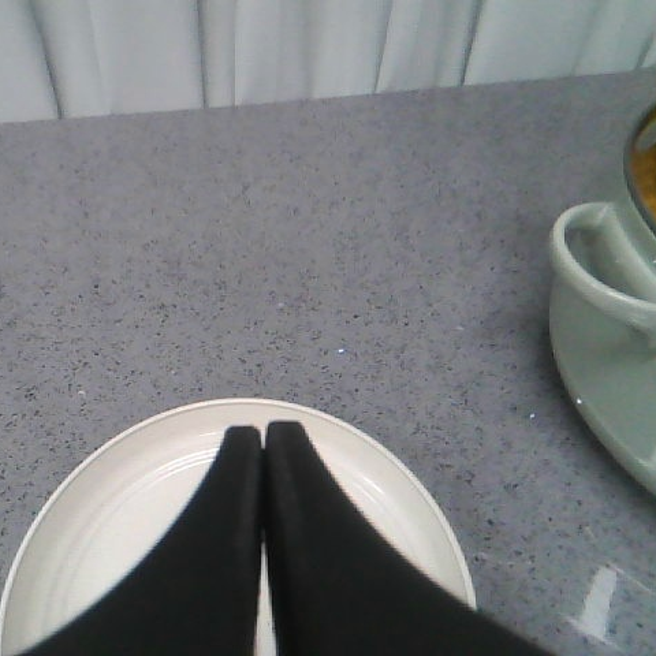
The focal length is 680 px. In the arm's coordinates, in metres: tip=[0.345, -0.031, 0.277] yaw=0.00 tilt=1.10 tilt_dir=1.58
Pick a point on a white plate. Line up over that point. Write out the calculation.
White plate: at (79, 547)
Spot straight below the gripper: (261, 613)
Offset right in the picture ≈ -0.083 m
Offset up in the picture ≈ 0.068 m
Picture right, in the arm's axes = (cos(yaw), sin(yaw)) = (cos(0.00), sin(0.00)) = (1.000, 0.000)
Picture up, in the arm's axes = (-sin(yaw), cos(yaw)) = (0.000, 1.000)
Move = offset right × picture right + offset up × picture up = -0.083 × (1.000, 0.000) + 0.068 × (0.000, 1.000) = (-0.083, 0.068) m
New position = tip + move = (0.345, -0.031) + (-0.083, 0.068) = (0.262, 0.037) m
Length of the move = √((-0.083)² + 0.068²) = 0.107 m
Lined up before moving (within 0.02 m)? 0.107 ≥ 0.02, so no
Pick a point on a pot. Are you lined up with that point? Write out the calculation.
Pot: at (633, 294)
Spot straight below the gripper: (261, 613)
Offset right in the picture ≈ 0.157 m
Offset up in the picture ≈ 0.134 m
Picture right, in the arm's axes = (cos(yaw), sin(yaw)) = (cos(0.00), sin(0.00)) = (1.000, 0.000)
Picture up, in the arm's axes = (-sin(yaw), cos(yaw)) = (0.000, 1.000)
Move = offset right × picture right + offset up × picture up = 0.157 × (1.000, 0.000) + 0.134 × (0.000, 1.000) = (0.157, 0.134) m
New position = tip + move = (0.345, -0.031) + (0.157, 0.134) = (0.502, 0.103) m
Length of the move = √(0.157² + 0.134²) = 0.206 m
Lined up (within 0.02 m)? 0.206 ≥ 0.02, so no
